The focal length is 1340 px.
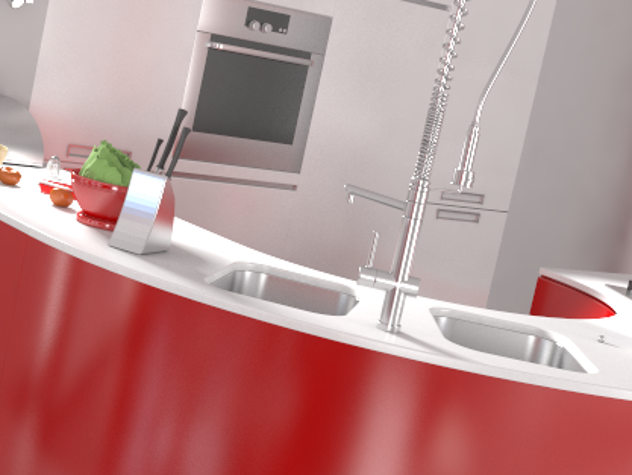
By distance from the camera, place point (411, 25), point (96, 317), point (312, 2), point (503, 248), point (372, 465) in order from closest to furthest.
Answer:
point (372, 465) → point (96, 317) → point (312, 2) → point (411, 25) → point (503, 248)

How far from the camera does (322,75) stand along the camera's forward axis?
5.05 meters

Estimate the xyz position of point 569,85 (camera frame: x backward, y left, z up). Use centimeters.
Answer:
(-596, -109, 66)

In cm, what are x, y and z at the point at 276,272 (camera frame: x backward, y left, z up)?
(-320, 9, -8)

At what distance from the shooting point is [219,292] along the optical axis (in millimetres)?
2766

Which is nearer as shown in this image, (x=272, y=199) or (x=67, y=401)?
(x=67, y=401)

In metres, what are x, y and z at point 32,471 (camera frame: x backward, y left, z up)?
(-2.97, 0.63, -0.52)

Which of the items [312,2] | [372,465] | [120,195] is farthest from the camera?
[312,2]

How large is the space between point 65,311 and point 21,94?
5.04 ft

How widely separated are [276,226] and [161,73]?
2.69 feet

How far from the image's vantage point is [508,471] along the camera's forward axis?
2684 millimetres

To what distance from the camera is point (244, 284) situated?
3.19 metres

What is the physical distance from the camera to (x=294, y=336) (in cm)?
267

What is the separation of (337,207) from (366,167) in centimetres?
20

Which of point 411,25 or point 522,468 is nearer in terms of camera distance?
point 522,468

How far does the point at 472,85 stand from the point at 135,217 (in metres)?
2.84

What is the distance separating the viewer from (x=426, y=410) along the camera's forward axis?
2.66 meters

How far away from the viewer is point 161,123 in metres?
4.64

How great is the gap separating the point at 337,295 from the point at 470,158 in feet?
1.84

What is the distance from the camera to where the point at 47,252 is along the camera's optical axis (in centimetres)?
297

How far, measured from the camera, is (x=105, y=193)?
3148 millimetres

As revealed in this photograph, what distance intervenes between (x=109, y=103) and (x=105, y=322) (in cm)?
178

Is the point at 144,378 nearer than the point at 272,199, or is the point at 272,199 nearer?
the point at 144,378
